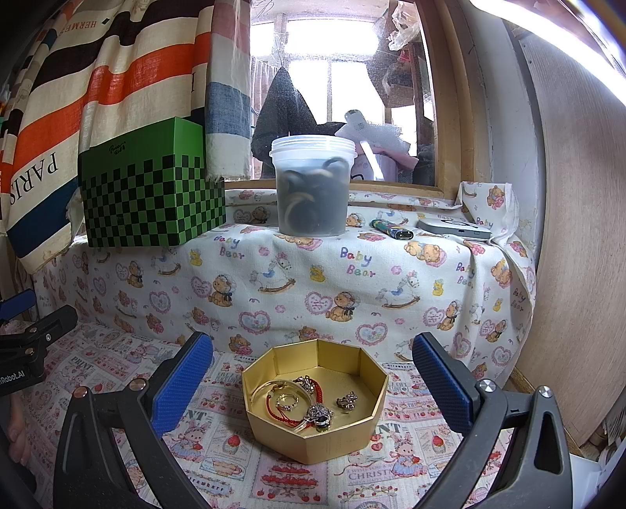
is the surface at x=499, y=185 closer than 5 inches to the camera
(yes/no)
No
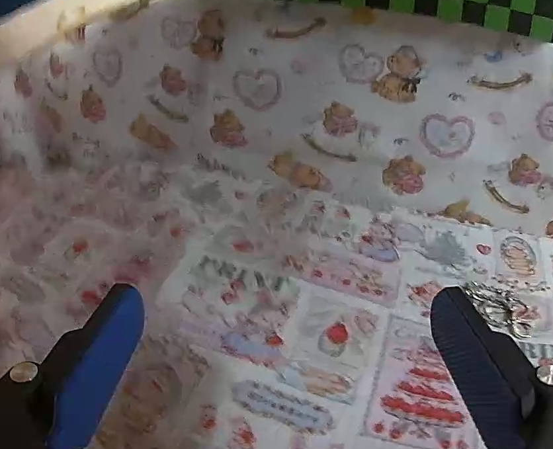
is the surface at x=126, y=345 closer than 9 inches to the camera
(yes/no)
Yes
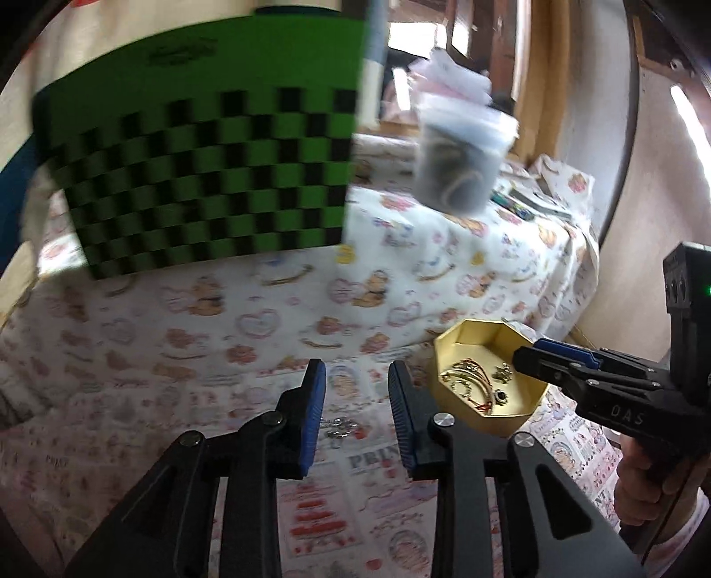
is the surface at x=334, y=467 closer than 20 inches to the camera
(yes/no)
Yes
